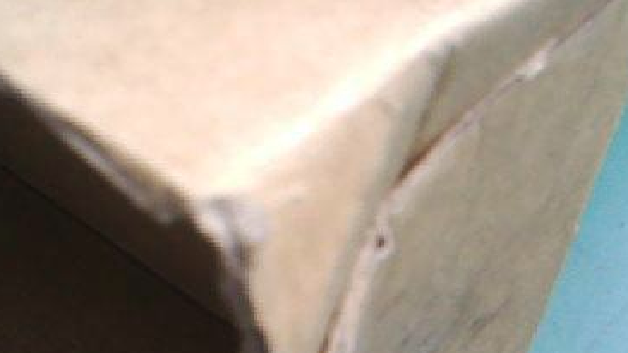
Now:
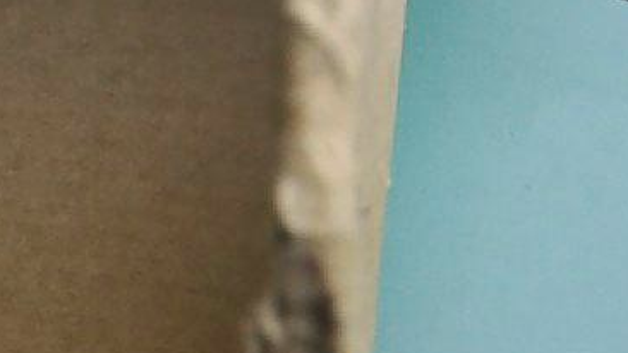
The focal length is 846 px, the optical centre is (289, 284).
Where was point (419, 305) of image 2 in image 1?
out of view
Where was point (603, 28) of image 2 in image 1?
out of view
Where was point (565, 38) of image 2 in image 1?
out of view
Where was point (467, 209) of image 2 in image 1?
out of view
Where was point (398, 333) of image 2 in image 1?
out of view
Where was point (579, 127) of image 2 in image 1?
out of view
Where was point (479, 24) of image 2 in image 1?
out of view
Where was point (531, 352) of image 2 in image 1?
out of view
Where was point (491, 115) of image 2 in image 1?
out of view
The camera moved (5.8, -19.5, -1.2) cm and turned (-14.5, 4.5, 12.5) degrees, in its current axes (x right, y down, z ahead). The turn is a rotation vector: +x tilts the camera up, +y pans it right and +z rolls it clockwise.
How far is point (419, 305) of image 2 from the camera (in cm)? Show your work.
In image 1: out of view, so can't triangulate
Depth by eye ≈ 35.1 cm
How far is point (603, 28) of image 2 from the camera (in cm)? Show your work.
In image 1: out of view, so can't triangulate
Depth by eye ≈ 39.8 cm
